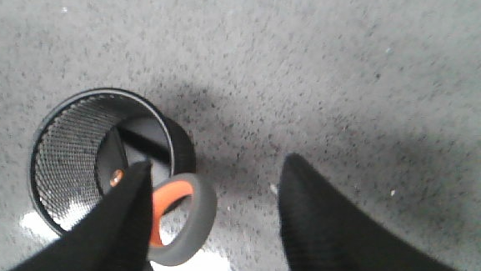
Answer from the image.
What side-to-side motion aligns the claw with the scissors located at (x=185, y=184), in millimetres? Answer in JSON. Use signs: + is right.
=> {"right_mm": -13}
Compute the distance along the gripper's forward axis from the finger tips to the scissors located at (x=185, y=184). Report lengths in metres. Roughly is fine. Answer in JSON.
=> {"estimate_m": 0.04}
